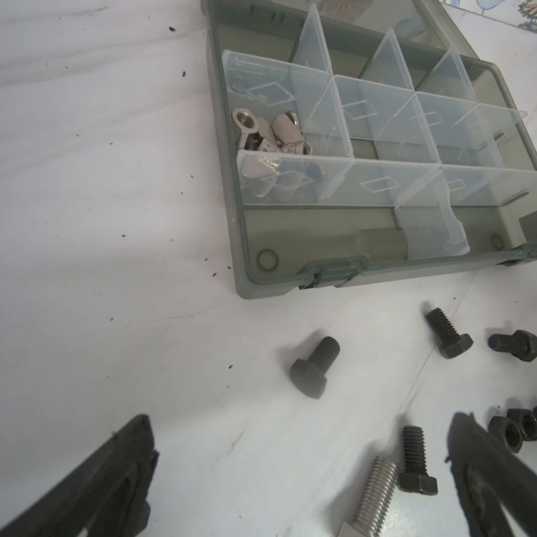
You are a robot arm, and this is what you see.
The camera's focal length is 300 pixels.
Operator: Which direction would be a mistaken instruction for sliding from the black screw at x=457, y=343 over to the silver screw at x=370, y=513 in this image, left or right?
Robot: Right
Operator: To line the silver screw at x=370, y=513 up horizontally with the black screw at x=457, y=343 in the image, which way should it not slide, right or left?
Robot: Left
